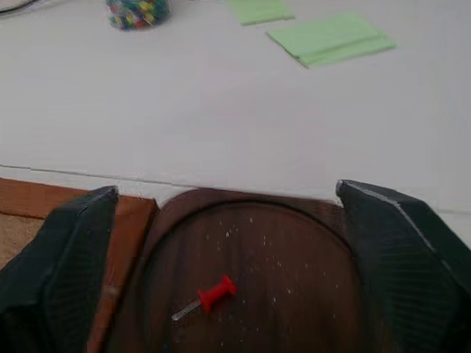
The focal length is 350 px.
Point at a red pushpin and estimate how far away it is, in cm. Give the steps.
Location: (210, 297)
Opposite edges: (177, 320), (231, 281)
Apparent span = sqrt((231 - 177)^2 + (320 - 281)^2) = 67 px
Real span ≈ 2.5 cm
Distance = focal length * real span / apparent span = 350 * 2.5 / 67 = 13.1 cm
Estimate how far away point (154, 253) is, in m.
0.14
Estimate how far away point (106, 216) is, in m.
0.10
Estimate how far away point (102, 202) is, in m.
0.09
